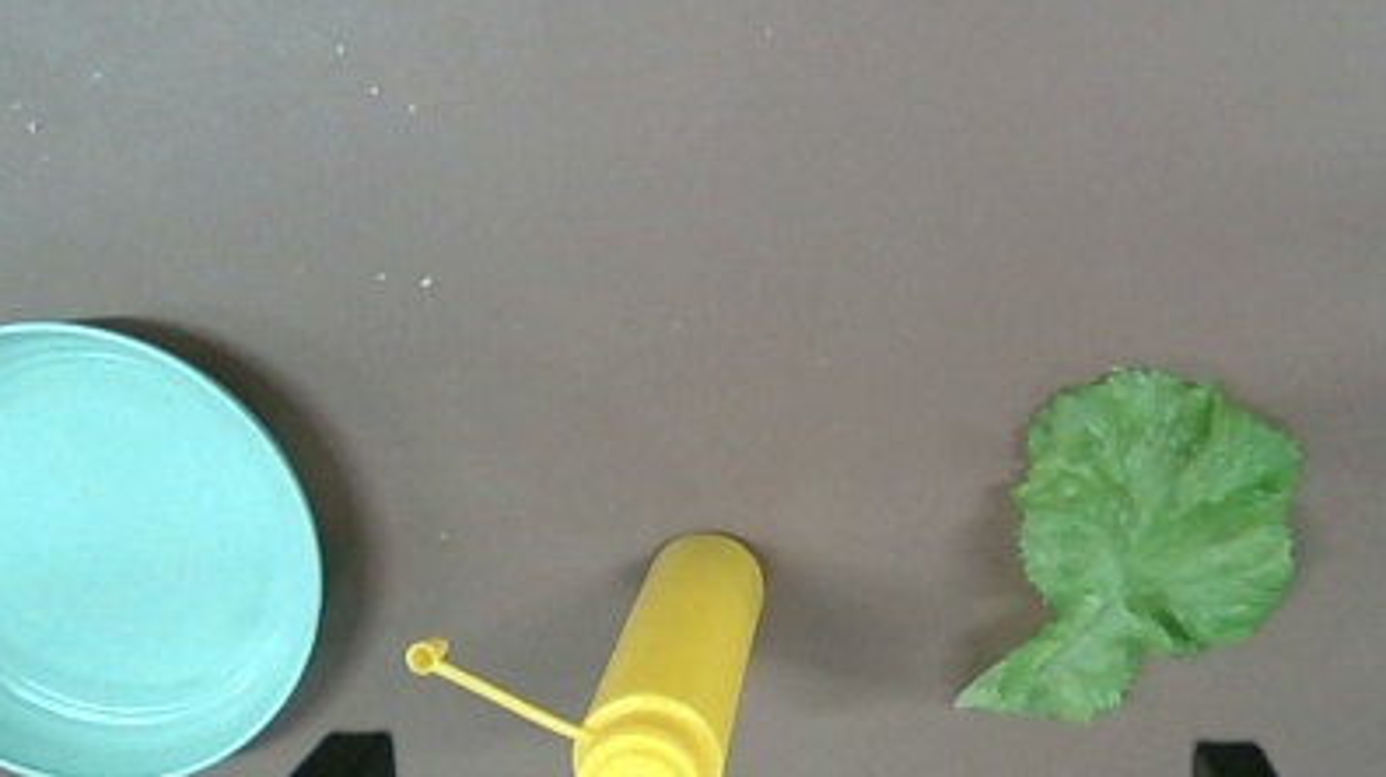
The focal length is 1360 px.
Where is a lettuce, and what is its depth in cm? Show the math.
Pixel: (1167, 530)
Edge pixels: (1105, 713), (1192, 381)
Size in pixels = sqrt((1192 - 1105)**2 + (713 - 381)**2) = 343 px
Physical size ~ 14.3 cm
Depth = focal length * physical size / size in pixels = 1360 * 14.3 / 343 = 56.7 cm
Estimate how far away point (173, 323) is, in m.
0.544
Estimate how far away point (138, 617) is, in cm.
56.3
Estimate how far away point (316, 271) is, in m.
0.538
